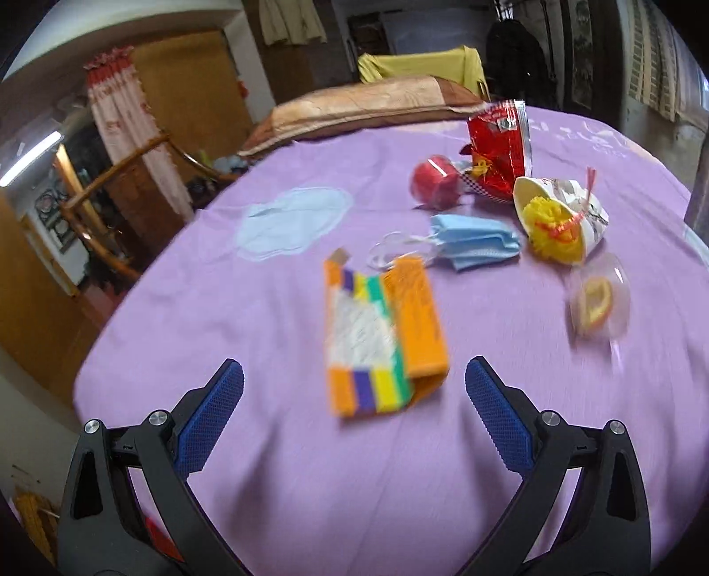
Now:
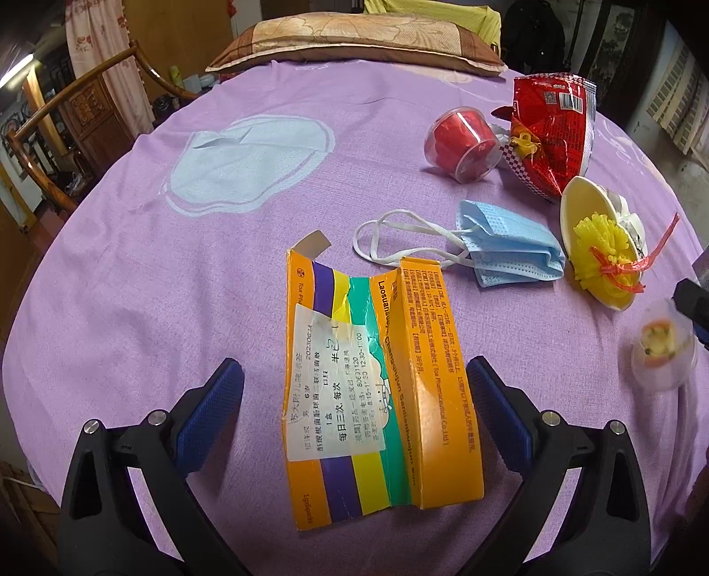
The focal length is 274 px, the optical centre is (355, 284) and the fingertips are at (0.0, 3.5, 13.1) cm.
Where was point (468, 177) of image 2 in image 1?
[445, 205]
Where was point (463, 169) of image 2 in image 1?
[438, 199]
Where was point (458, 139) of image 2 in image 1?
[429, 179]
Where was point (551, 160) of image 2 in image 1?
[503, 174]
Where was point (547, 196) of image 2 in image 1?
[509, 202]
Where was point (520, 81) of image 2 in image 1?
[472, 121]
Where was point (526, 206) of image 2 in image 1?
[492, 213]
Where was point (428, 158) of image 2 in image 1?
[416, 198]
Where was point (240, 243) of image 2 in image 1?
[296, 272]
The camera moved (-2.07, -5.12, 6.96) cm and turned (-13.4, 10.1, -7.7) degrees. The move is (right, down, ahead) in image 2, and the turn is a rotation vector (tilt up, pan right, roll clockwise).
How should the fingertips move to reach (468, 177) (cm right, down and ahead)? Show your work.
In image 1: (445, 205)
Lens distortion: significant, but it mostly cancels in the depth
With the camera's turn undone = (445, 205) rotated by (13.4, -10.1, 7.7) degrees = (414, 146)
Parallax in x = 414 - 468 = -54 px
Pixels from centre = 414 - 355 = 59 px
Depth = (focal length × move right - pixels from centre × move ahead) / parallax = (274 × (-2.07) - 59 × 6.96) / (-54) = (-567.18 - 410.64) / (-54) = -977.82 / (-54) = 18.1 cm
Right of the camera ≈ 8.4 cm
Down from the camera ≈ -8.0 cm
From the fingertips = (right, down, depth) - fingertips = (8.4, -8.0, 18.1) - (0.0, 3.5, 13.1) = (8.4, -11.5, 5.0) cm
If I closed now, would that point be between the fingertips? no
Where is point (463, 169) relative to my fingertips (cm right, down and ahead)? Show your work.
In image 1: (438, 199)
Lens distortion: too large to triangulate
Depth by eye ≈ 16.4 cm
Right of the camera ≈ 7.3 cm
Down from the camera ≈ -7.8 cm
From the fingertips = (right, down, depth) - fingertips = (7.3, -7.8, 16.4) - (0.0, 3.5, 13.1) = (7.3, -11.3, 3.3) cm
If I closed now, would that point be between the fingertips? no
